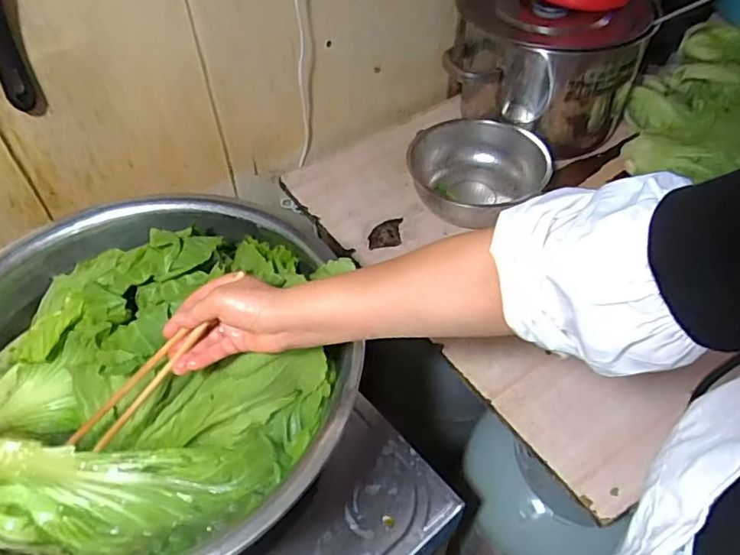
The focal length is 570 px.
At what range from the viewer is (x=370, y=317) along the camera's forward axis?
456mm

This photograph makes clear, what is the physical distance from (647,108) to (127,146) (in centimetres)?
87.0

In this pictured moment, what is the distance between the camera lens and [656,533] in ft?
0.949

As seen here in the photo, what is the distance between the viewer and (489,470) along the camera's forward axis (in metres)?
0.851

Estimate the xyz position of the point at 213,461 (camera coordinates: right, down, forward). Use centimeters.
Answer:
(-15.1, 17.8, 55.2)

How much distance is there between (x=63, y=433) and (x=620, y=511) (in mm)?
602

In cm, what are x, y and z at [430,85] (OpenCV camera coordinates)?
(11.9, -37.6, 111.7)

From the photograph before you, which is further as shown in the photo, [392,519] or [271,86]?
[271,86]

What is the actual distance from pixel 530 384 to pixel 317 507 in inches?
11.85

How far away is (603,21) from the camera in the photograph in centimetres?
87.7

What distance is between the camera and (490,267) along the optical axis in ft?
1.385

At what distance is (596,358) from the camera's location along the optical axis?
0.355 metres

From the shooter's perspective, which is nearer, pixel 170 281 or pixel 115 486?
pixel 115 486

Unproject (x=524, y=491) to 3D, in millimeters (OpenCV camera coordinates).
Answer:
(226, 315, 838)

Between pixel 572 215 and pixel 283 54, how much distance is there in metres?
0.638

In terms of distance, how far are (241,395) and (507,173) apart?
0.619 m

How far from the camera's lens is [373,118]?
1.097 m

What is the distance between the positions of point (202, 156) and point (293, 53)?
0.705ft

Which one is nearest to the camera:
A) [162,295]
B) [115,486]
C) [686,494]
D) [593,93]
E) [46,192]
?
[686,494]

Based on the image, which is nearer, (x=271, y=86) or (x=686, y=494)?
(x=686, y=494)

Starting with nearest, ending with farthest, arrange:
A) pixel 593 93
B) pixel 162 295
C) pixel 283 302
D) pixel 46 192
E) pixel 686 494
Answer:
pixel 686 494
pixel 283 302
pixel 162 295
pixel 46 192
pixel 593 93

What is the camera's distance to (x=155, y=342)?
53.7 cm

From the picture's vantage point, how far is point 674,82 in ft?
3.420
